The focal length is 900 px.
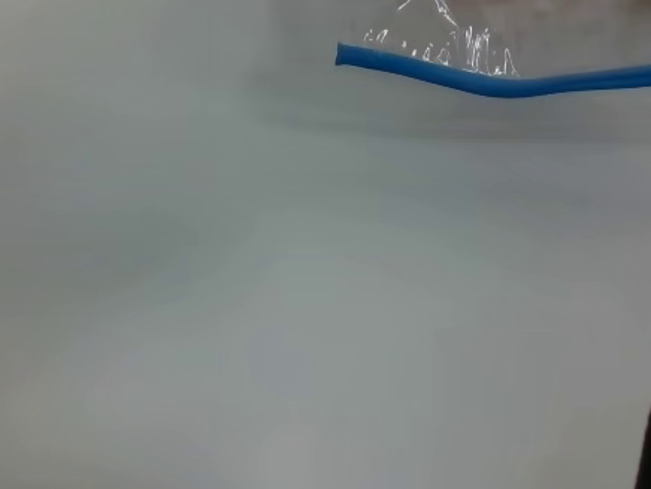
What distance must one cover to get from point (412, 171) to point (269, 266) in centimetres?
9.8

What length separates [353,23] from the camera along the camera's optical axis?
534 millimetres

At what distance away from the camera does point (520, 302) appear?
447mm

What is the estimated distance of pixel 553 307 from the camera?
0.446 meters

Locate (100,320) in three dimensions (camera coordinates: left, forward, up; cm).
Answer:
(10.6, 42.4, -3.6)

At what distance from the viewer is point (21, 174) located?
46.8 centimetres

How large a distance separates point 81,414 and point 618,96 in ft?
1.111

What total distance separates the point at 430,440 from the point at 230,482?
90 millimetres

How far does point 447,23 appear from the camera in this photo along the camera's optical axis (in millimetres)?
525

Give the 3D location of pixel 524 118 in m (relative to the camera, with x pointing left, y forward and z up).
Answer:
(-0.111, 0.508, 0.070)

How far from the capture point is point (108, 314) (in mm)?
427

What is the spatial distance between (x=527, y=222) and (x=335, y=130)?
4.49 inches

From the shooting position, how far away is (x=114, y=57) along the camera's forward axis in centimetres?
51.4

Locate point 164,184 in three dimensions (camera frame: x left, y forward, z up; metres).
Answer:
(0.084, 0.471, 0.031)

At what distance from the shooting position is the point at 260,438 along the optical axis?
1.305ft

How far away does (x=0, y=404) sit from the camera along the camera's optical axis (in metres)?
0.397

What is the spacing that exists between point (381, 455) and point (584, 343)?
0.377 ft

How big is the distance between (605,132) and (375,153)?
12.8cm
